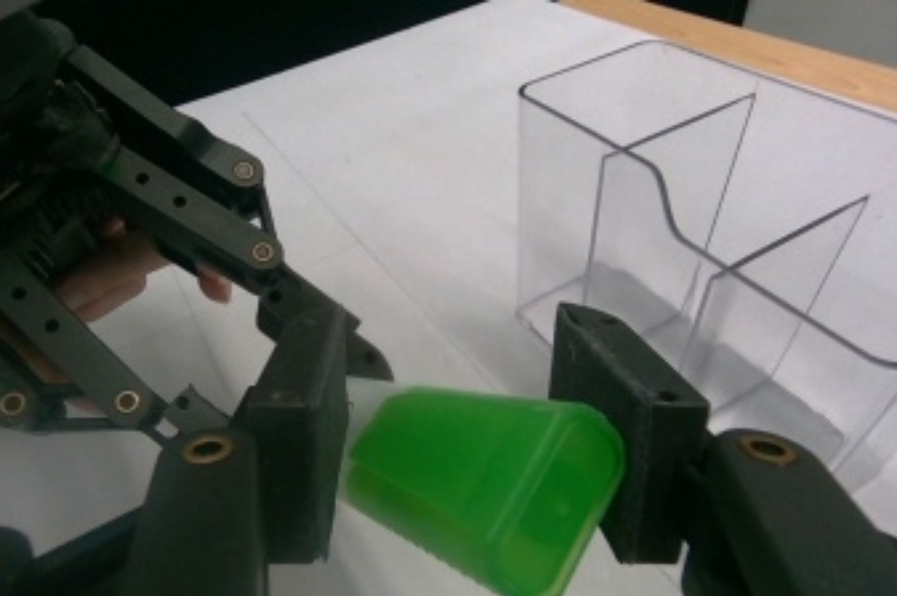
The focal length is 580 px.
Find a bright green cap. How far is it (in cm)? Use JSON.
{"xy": [485, 488], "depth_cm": 7.2}
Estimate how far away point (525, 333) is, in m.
0.248
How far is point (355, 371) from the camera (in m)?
0.133
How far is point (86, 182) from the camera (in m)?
0.136
